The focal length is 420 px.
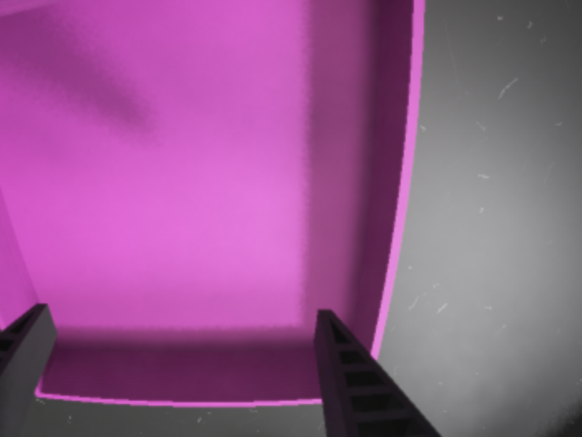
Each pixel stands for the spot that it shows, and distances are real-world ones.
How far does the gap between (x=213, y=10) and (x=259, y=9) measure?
18mm

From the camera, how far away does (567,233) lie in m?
0.22

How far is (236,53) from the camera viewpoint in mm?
156

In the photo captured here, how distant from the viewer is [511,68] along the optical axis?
0.17m

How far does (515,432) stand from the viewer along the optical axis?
0.32 metres

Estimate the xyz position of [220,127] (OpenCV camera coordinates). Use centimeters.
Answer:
(-2.9, -3.7, 17.0)

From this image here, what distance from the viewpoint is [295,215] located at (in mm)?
193

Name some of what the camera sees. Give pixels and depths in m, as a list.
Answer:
- tray [183,167]: 0.176 m

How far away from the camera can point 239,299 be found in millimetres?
213

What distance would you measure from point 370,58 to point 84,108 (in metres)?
0.12

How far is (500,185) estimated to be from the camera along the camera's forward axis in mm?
198

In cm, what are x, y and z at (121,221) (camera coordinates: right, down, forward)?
(-7.9, 0.1, 18.6)

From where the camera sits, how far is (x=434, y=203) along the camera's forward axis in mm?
200
